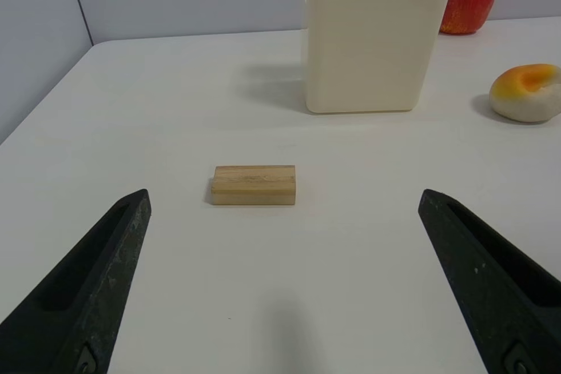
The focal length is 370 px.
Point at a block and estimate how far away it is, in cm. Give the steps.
Position in the image: (253, 185)
Endpoints: (209, 185), (295, 185)
Size in pixels = 295 − 209 = 86 px
Physical size ≈ 6.4 cm
Depth = focal length × physical size / size in pixels = 370 × 6.4 / 86 = 27.5 cm
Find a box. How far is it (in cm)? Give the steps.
Position in the image: (369, 58)
Endpoints: (304, 56), (430, 56)
Size in pixels = 430 − 304 = 126 px
Physical size ≈ 11.1 cm
Depth = focal length × physical size / size in pixels = 370 × 11.1 / 126 = 32.6 cm
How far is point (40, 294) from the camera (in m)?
0.078
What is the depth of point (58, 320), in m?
0.071
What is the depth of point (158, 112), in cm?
39.8
